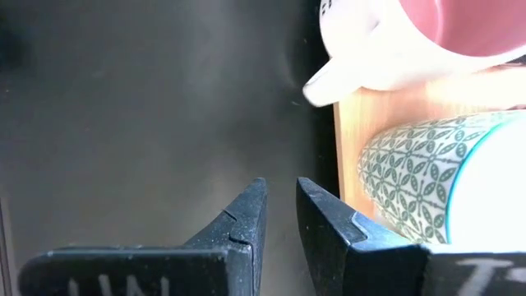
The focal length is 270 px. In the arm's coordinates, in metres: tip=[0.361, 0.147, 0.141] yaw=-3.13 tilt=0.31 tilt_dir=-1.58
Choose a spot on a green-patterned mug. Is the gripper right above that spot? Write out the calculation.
Green-patterned mug: at (411, 178)
Where the gripper would land: (272, 160)
Offset right in the image ≈ 0.066 m
Offset up in the image ≈ 0.002 m
Image right, in the arm's axes = (cos(yaw), sin(yaw)) = (cos(-3.13), sin(-3.13)) = (-1.000, -0.012)
Image up, in the arm's axes = (-sin(yaw), cos(yaw)) = (0.012, -1.000)
Move = offset right · image right + offset up · image up = 0.066 · (-1.000, -0.012) + 0.002 · (0.012, -1.000) = (-0.066, -0.003) m
New position = tip + move = (0.361, 0.147) + (-0.066, -0.003) = (0.295, 0.144) m
Length of the move = √((-0.066)² + (-0.003)²) = 0.066 m
Lined up (within 0.02 m)? 0.066 ≥ 0.02, so no
